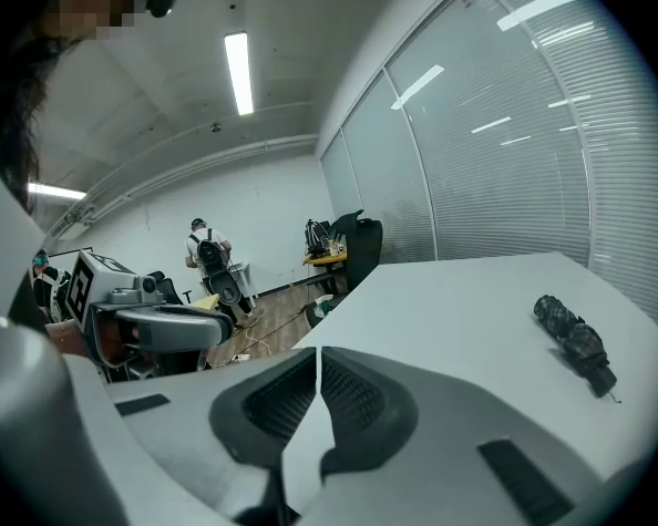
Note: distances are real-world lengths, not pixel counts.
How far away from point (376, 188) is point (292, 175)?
5.644ft

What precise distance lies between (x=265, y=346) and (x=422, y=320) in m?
1.603

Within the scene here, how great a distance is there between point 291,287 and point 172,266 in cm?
235.2

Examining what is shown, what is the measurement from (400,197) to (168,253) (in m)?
3.787

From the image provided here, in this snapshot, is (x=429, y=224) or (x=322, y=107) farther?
(x=322, y=107)

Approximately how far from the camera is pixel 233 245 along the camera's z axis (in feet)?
8.750

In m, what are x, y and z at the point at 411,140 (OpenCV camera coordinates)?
(0.662, -0.968, 1.067)

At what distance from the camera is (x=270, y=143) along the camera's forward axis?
214.1 cm

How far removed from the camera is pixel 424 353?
1.006 feet

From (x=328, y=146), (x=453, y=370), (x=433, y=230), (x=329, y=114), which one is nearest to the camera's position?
(x=453, y=370)

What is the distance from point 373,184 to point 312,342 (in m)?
1.752

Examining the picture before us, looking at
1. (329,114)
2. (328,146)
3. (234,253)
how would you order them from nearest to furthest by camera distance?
(329,114)
(328,146)
(234,253)

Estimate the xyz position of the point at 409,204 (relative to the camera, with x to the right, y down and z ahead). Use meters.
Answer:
(0.720, -0.520, 1.367)

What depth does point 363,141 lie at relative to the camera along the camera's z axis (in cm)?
156.4

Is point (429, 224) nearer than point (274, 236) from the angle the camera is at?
Yes

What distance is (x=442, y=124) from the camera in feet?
2.582

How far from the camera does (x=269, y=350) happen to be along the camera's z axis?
1471 millimetres

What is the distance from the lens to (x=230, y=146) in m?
2.254

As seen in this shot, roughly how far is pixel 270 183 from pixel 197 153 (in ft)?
4.718

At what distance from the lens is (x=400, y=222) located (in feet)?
5.089

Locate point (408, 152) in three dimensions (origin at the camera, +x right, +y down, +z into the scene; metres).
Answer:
(0.658, -0.904, 1.150)

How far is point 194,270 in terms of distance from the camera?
2.544 m
